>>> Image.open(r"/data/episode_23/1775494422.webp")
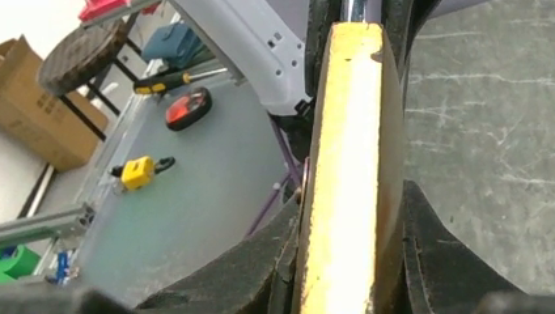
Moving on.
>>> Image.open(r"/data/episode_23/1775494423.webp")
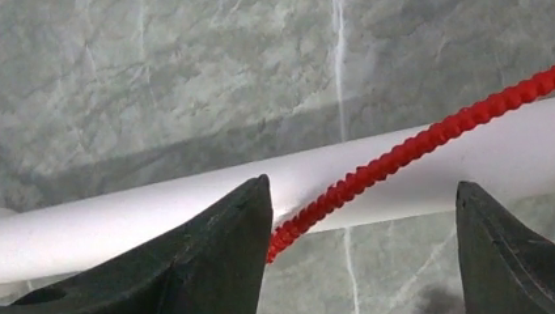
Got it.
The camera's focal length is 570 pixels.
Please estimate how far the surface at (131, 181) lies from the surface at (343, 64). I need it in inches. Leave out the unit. 3.8
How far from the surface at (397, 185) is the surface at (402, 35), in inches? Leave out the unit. 1.9
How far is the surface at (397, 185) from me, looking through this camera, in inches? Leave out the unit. 6.1
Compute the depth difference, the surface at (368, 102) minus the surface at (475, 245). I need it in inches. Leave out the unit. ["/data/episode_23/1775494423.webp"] 2.9
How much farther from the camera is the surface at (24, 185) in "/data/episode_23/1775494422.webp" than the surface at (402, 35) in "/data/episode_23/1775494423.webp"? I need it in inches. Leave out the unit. 109.0
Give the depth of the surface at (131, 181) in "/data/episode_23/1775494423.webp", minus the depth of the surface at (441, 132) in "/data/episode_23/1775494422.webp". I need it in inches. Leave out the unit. -15.8
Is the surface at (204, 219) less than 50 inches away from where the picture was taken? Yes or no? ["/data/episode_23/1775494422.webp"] yes
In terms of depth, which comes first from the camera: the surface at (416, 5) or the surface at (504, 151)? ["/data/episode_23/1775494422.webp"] surface at (416, 5)
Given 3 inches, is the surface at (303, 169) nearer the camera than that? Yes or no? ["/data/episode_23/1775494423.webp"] no
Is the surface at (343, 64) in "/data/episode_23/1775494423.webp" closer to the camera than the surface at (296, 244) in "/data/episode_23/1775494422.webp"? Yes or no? no
